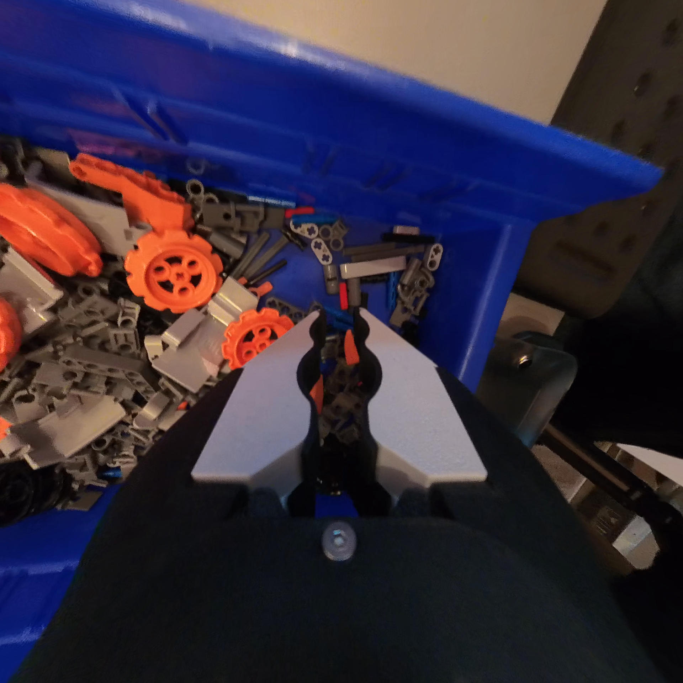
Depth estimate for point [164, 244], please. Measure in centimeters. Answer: 12.3 centimeters.
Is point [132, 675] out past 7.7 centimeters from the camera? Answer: no
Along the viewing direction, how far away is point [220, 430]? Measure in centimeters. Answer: 7.3 centimeters.
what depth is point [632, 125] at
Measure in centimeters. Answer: Approximately 15.5 centimeters.
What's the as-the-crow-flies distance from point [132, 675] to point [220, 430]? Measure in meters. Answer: Roughly 0.042 meters.
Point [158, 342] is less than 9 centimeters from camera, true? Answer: no
